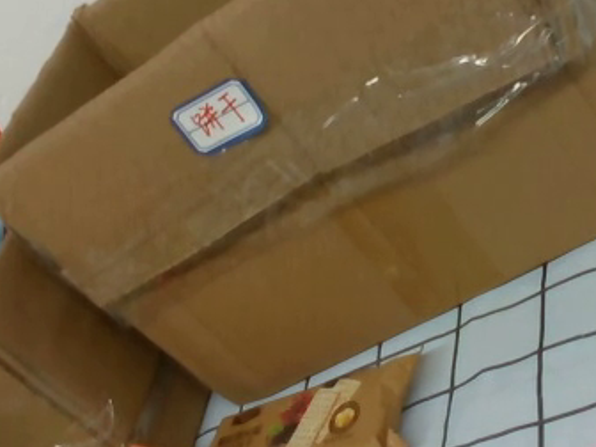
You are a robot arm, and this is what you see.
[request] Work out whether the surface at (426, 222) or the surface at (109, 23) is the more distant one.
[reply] The surface at (109, 23).
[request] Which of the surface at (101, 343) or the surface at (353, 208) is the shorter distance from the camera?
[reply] The surface at (353, 208).
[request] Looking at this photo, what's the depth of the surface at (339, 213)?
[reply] 489 mm.
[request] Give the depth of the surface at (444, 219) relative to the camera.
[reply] 487 mm.
